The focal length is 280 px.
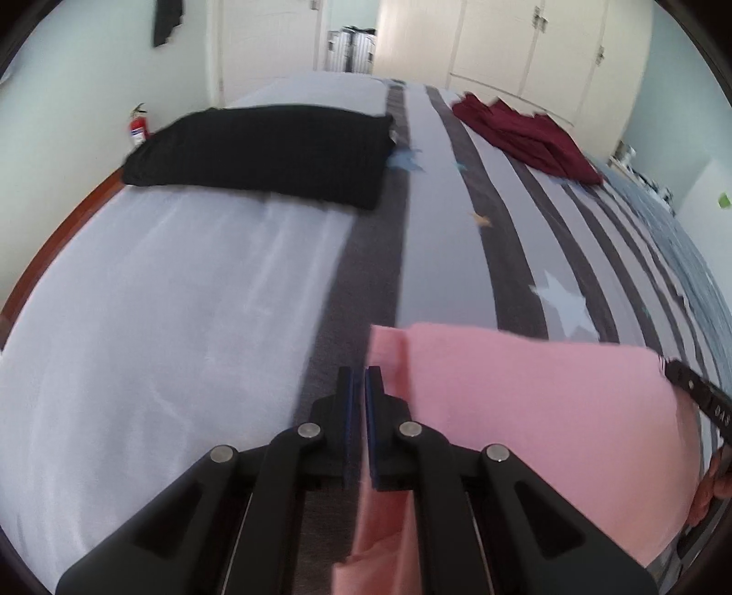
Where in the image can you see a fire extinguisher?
(139, 125)

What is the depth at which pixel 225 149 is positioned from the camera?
203 mm

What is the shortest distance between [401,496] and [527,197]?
32.6 centimetres

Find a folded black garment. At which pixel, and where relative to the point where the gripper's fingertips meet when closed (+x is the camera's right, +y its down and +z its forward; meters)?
(265, 155), offset (-0.078, -0.153, 0.071)

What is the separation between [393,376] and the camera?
12.2cm

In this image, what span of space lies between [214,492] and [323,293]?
120mm

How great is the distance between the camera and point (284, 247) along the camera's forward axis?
0.175 meters

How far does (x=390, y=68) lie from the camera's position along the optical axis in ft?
3.417

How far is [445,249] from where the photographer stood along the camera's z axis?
18.7 cm

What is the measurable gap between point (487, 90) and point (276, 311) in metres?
1.560

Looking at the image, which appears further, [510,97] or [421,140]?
[510,97]

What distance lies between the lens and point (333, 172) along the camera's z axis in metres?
0.196

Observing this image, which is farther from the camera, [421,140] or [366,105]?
[366,105]

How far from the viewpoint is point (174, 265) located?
0.157m

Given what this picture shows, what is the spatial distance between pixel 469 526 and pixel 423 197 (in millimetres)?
233

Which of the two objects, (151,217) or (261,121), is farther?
(261,121)

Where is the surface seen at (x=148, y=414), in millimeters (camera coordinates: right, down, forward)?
(-104, 57, 99)

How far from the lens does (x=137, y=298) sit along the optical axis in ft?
0.449

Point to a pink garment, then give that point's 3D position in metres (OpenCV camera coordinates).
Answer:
(525, 412), at (0.082, 0.056, 0.112)

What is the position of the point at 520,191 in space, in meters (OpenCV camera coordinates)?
(0.195, -0.129, 0.281)
